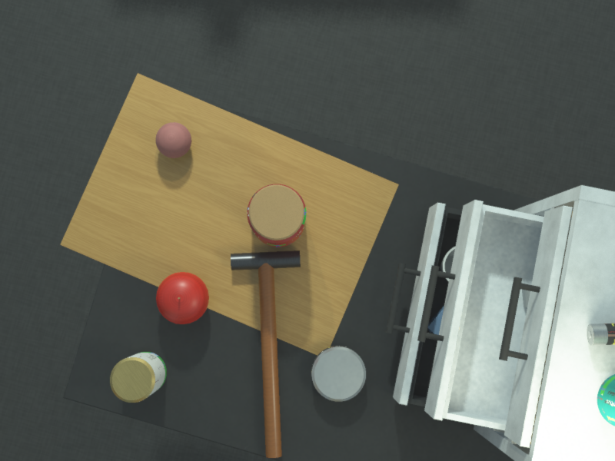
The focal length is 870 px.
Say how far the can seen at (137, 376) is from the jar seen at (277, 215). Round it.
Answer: Approx. 0.3 meters.
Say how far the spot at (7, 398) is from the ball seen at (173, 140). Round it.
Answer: Approx. 1.0 meters.
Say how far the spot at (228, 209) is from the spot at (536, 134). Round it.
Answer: Approx. 1.0 meters.
